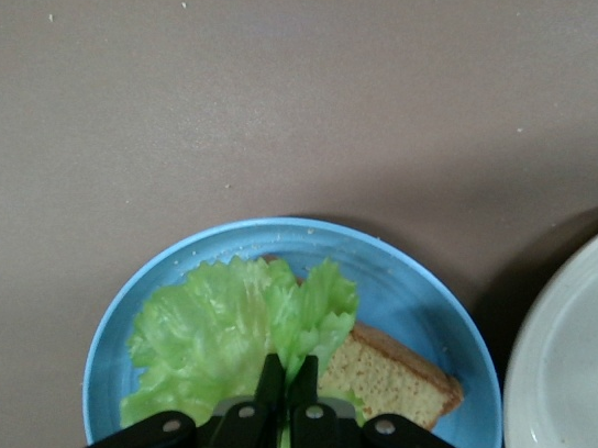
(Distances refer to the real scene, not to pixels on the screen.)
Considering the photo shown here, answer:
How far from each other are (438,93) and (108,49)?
0.162m

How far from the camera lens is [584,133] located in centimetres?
19.0

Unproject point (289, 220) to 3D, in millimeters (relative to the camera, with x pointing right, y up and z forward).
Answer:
(-4, 2, 197)

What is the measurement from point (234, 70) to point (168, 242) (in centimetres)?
9.3

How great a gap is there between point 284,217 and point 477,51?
0.387 feet

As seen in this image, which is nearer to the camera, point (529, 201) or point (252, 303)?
point (252, 303)

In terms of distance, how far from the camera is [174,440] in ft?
0.348

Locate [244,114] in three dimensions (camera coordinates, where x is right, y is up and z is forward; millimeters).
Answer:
(-26, 54, 210)

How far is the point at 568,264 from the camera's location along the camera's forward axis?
0.582ft

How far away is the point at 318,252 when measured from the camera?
207mm

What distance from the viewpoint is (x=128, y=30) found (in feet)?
0.695

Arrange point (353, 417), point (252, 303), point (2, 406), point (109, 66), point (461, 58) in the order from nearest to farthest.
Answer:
point (353, 417) < point (252, 303) < point (461, 58) < point (109, 66) < point (2, 406)

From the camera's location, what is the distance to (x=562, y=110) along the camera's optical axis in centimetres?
19.0

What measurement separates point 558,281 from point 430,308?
0.187 ft

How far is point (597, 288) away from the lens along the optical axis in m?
0.191

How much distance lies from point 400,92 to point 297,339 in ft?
0.405

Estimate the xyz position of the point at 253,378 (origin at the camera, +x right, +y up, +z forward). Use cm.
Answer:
(-1.6, -5.6, 15.5)

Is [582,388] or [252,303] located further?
[582,388]

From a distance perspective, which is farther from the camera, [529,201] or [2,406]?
[2,406]

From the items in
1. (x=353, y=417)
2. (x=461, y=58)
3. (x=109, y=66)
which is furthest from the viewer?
(x=109, y=66)

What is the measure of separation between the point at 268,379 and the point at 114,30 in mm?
182

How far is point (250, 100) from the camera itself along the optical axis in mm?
209

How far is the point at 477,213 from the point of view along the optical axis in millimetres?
202
